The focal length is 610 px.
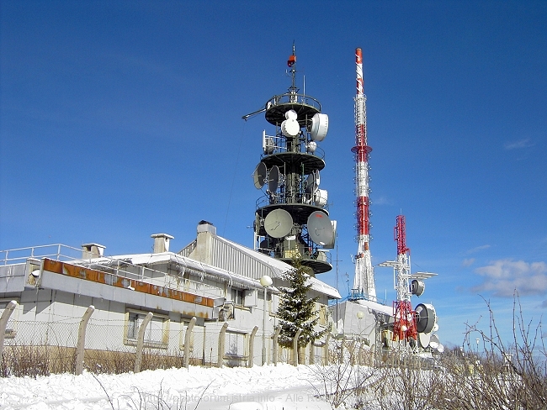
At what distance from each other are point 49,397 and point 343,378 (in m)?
7.35

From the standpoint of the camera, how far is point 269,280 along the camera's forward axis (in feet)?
84.6

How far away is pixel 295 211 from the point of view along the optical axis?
169 ft

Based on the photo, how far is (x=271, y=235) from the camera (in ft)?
157

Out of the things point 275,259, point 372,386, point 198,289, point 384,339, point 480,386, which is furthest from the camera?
point 384,339

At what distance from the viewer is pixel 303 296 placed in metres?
34.2

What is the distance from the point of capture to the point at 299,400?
1380 cm

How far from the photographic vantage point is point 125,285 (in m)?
23.8

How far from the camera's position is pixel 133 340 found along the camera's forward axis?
958 inches

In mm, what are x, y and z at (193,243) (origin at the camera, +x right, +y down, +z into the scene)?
(-5571, 2654, 42469)

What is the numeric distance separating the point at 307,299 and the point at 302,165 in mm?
15548

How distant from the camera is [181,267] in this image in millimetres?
30562

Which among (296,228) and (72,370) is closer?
(72,370)

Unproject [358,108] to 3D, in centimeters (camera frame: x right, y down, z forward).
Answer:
(1023, -1154, 7338)

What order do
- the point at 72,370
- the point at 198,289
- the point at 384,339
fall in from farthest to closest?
the point at 384,339
the point at 198,289
the point at 72,370

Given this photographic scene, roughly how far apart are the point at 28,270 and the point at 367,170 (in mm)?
55545

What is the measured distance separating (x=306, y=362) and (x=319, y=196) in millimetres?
23188

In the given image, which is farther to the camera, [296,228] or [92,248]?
[296,228]

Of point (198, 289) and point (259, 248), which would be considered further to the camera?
point (259, 248)

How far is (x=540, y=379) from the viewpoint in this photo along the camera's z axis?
29.8ft

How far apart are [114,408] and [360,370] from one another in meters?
7.64

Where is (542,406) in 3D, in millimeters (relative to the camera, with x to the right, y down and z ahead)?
(3676, 2755, 8375)

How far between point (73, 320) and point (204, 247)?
19.6 m
